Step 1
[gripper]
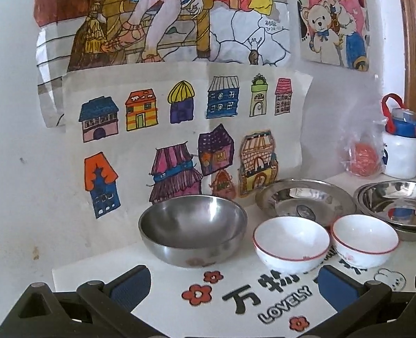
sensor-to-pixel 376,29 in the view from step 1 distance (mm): 492
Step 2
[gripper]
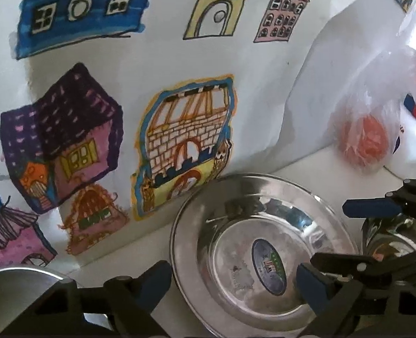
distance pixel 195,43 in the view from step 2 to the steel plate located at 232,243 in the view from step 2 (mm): 151
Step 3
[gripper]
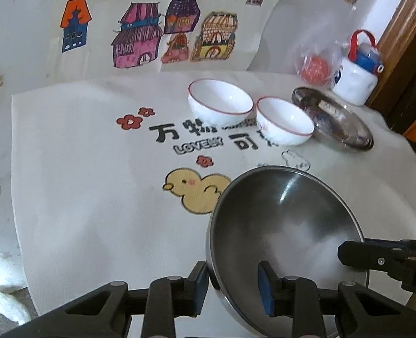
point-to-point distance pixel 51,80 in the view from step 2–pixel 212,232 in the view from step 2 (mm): 156
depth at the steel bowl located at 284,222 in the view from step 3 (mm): 189
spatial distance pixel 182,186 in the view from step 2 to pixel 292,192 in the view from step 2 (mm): 107
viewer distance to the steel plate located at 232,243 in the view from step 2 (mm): 204
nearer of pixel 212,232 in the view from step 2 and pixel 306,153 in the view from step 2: pixel 212,232 in the view from step 2
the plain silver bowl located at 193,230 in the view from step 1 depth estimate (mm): 320
